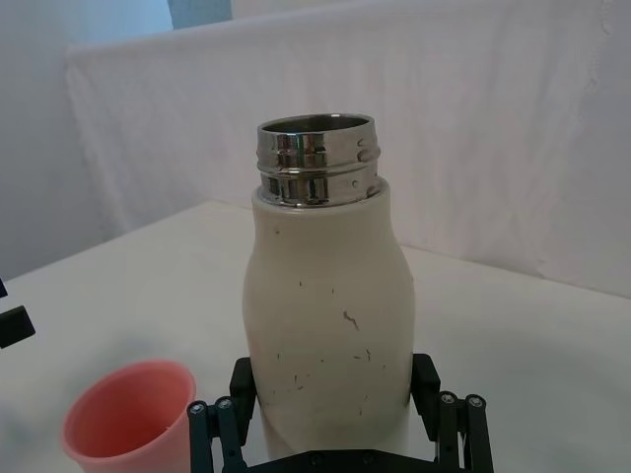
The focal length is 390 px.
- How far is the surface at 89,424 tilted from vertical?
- 13 deg
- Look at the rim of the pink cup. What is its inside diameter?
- 5.9 centimetres
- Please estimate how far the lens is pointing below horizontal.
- 25 deg
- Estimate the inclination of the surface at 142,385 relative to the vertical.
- 11 deg
